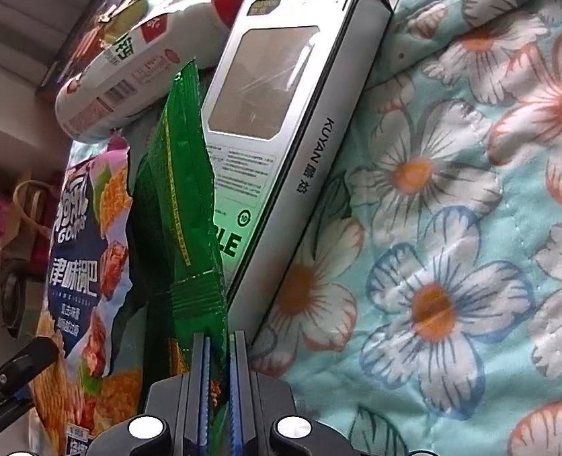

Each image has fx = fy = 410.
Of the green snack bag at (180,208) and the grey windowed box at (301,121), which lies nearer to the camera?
the green snack bag
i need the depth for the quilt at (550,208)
0.124 m
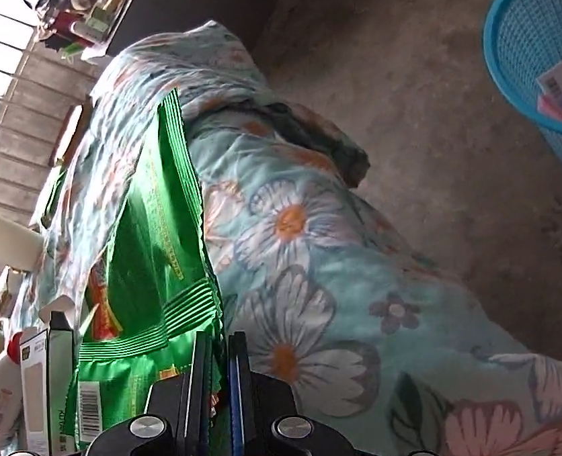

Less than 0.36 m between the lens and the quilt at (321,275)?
yes
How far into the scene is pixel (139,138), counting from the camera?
0.282 m
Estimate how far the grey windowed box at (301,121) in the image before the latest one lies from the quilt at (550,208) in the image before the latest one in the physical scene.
0.107 m
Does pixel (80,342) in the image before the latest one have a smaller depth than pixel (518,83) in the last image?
yes
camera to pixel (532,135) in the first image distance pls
0.135 m
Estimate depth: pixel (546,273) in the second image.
0.495 m
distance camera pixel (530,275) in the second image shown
0.512 m
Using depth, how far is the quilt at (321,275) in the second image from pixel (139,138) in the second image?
0.195 m
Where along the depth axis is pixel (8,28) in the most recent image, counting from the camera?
1.694 m
